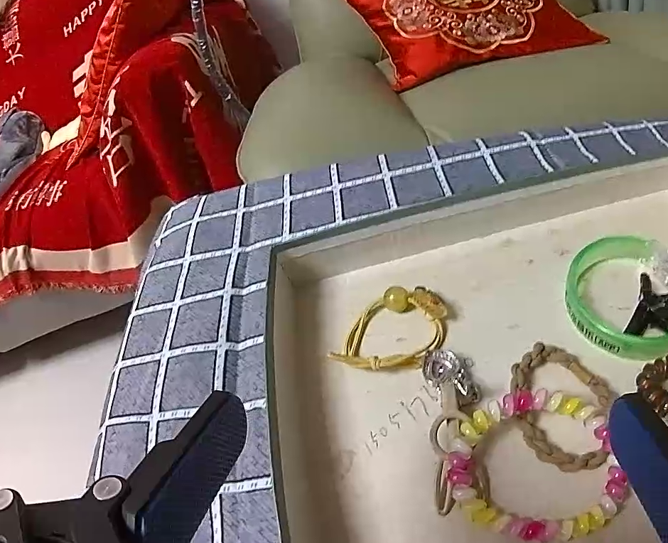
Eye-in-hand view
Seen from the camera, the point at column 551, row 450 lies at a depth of 150 mm.
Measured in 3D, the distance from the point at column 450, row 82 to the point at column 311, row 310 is 548 mm.
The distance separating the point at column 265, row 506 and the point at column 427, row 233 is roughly 168 mm.
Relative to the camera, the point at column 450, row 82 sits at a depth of 642 mm.
